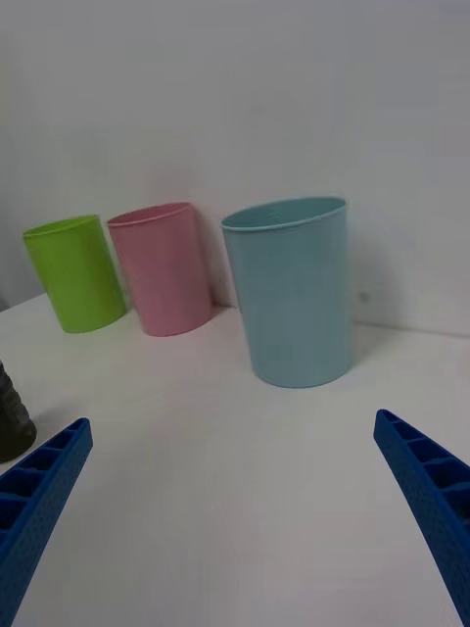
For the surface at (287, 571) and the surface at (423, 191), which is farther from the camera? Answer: surface at (423, 191)
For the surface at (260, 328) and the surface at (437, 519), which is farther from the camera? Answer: surface at (260, 328)
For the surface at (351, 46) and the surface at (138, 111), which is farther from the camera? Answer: surface at (138, 111)
